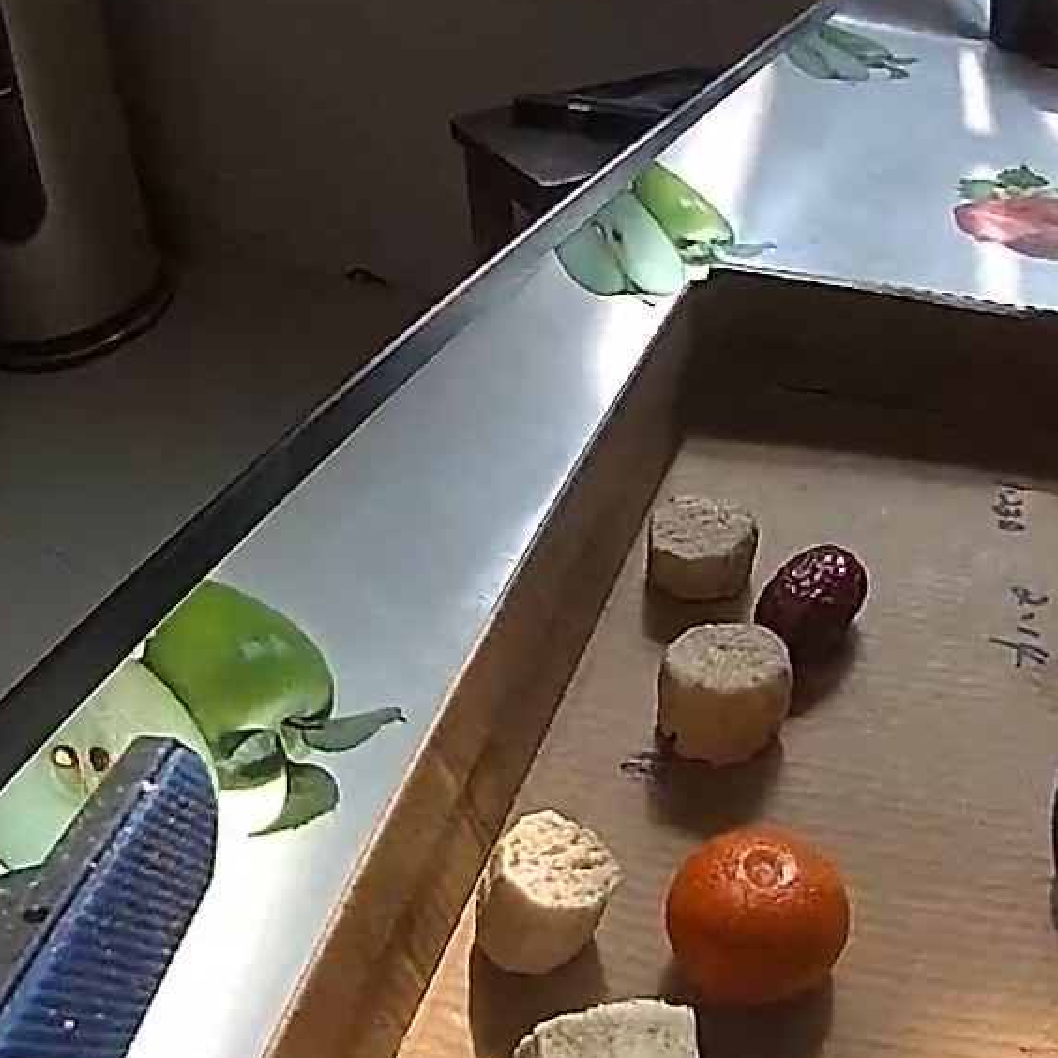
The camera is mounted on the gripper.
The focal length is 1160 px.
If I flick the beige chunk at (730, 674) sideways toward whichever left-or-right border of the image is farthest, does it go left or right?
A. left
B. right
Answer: A
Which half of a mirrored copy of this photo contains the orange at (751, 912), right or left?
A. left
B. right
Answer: A
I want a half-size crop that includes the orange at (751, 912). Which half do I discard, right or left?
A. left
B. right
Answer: A
